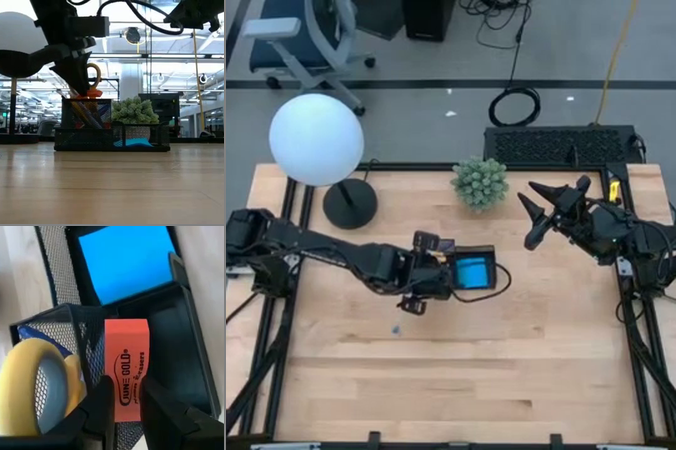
Which object lies further away from the lens, point x=214, y=320 or the orange-red eraser at x=126, y=367? Tell me briefly.
point x=214, y=320
Which is at a greater distance from the camera, point x=53, y=283 or point x=95, y=292? Answer in a sentence.
The more distant is point x=95, y=292.
Is point x=9, y=244 nearer the camera than point x=197, y=384, or is it the reverse? Tell me briefly.
Looks like point x=197, y=384.
If I'm looking through this camera, how far away is point x=64, y=276 in cm? Answer in a sentence.
Its depth is about 21.3 centimeters.
How far is point x=53, y=283 from the orange-red eraser at x=126, y=367 in cm? Tell me briefly.
~12.3 centimeters
What distance is point x=133, y=401 from the camera at in cm? Tell me briefly.
Approximately 10.7 centimeters.
